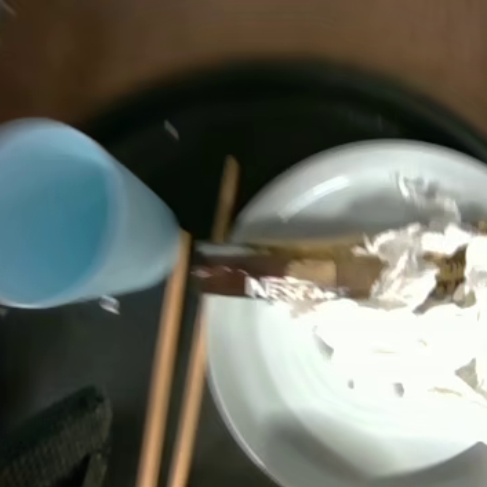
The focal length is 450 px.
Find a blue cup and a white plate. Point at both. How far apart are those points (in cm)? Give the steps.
Blue cup: at (61, 232), depth ≈ 24.4 cm
White plate: at (337, 443), depth ≈ 23.9 cm
Gap across the image ≈ 18.9 cm
Depth gap = 24.4 − 23.9 = 0.5 cm
Straight-line distance = √(gap across the image² + depth gap²) = √(18.9² + 0.5²) = 18.9 cm
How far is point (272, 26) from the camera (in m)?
0.284
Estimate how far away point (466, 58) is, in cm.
26.4
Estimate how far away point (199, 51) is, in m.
0.289
